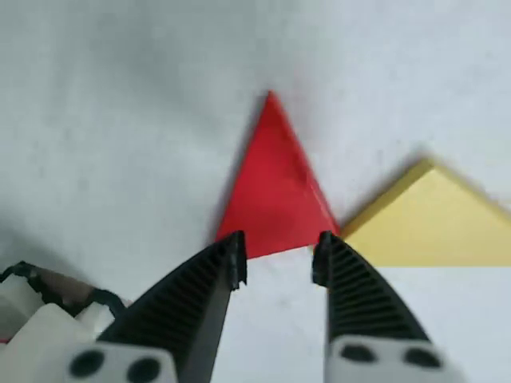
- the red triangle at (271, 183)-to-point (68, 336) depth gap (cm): 4.6
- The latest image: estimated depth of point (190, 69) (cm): 14.3
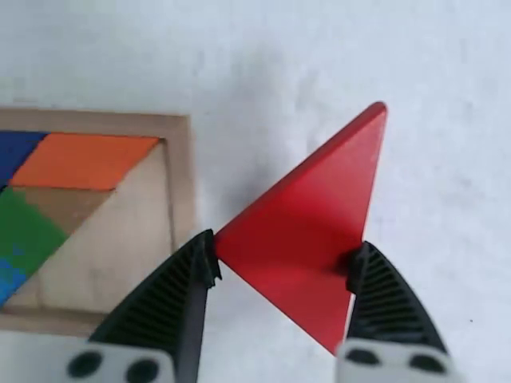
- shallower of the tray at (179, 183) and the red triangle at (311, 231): red triangle
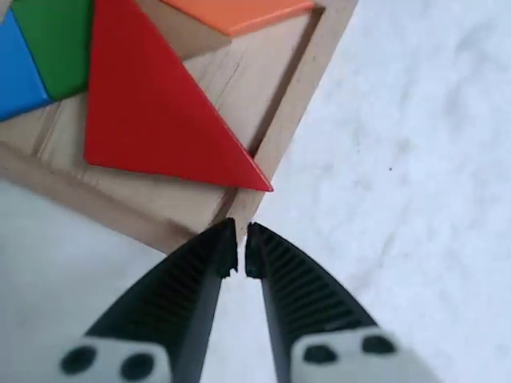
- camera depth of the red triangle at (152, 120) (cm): 13.3
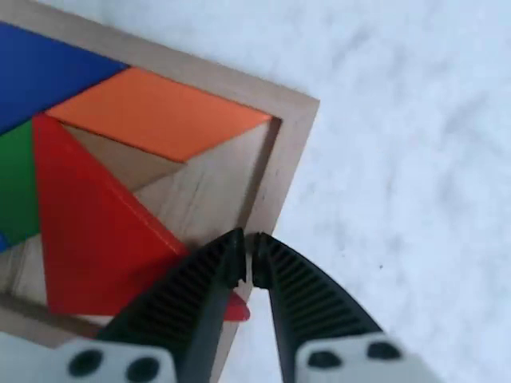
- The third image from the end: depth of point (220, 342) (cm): 19.3
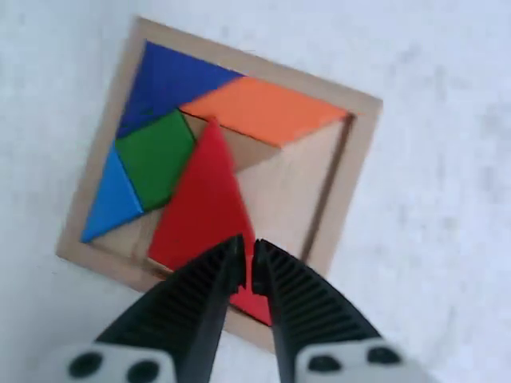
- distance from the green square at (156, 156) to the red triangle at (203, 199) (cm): 2.9
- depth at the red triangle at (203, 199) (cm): 16.0
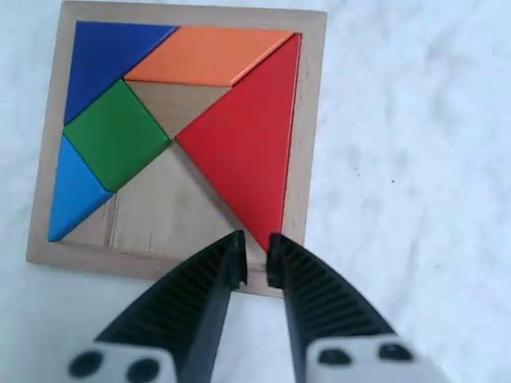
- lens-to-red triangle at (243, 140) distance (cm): 15.7
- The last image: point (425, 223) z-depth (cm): 15.0
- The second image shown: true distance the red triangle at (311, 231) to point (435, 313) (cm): 10.4
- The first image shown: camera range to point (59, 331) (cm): 20.5
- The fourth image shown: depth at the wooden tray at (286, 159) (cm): 12.3
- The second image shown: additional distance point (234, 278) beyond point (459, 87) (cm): 3.7
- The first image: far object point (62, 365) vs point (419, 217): point (419, 217)
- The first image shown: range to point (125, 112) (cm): 15.9
